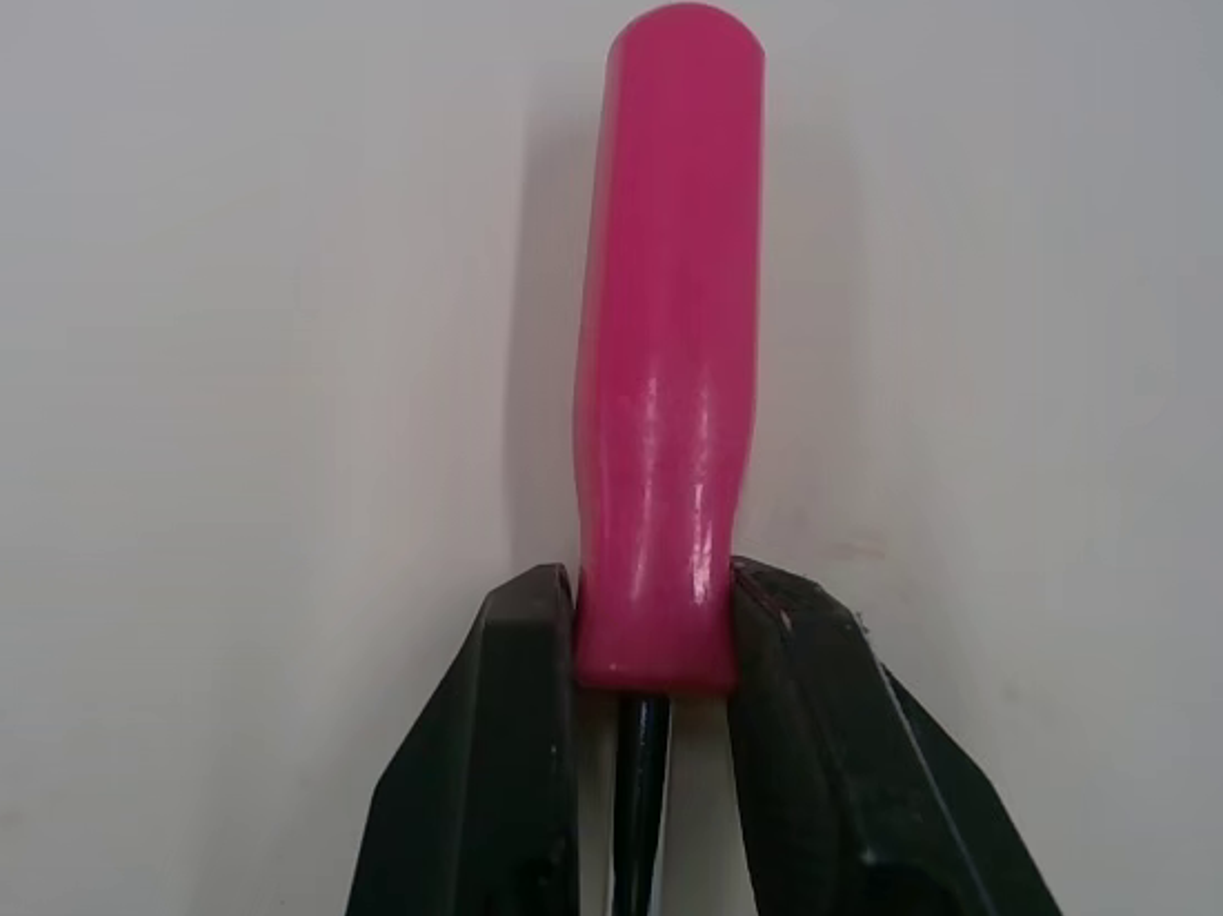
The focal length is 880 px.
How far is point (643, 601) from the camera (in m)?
0.087
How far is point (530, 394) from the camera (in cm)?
11.5
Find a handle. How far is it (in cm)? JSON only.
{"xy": [668, 350], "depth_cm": 9.3}
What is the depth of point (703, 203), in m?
0.097
